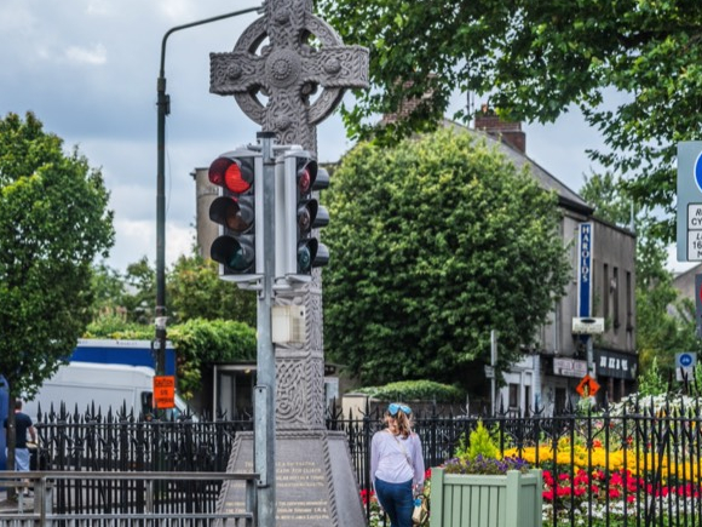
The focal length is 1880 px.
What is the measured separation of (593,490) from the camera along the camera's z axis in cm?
1708

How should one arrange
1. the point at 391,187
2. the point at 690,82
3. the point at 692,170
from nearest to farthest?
the point at 692,170, the point at 690,82, the point at 391,187

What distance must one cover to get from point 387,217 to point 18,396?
21.4 m

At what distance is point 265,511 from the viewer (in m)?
12.0

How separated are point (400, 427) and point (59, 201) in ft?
73.9

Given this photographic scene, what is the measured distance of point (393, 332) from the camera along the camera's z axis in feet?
193

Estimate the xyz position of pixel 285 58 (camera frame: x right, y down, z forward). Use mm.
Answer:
(-573, -1776, 16292)

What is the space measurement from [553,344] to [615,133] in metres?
45.4

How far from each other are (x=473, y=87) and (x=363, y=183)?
96.6ft

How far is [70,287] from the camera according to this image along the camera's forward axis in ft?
124

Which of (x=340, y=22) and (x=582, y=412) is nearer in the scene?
(x=582, y=412)

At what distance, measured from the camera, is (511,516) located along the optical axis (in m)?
15.0

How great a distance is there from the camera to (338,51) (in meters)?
16.1

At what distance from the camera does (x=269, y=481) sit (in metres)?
12.0

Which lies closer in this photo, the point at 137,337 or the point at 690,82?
the point at 690,82

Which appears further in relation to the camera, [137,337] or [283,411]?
[137,337]

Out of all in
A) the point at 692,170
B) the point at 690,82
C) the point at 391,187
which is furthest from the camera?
the point at 391,187

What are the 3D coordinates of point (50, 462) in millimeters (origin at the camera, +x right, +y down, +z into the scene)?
(-2741, 1809, 17111)

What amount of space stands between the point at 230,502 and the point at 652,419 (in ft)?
14.5

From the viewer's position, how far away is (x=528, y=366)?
237ft

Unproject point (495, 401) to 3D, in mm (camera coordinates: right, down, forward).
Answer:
(4367, 4167, 56843)

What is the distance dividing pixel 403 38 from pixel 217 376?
2481 centimetres

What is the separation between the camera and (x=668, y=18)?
91.9 ft
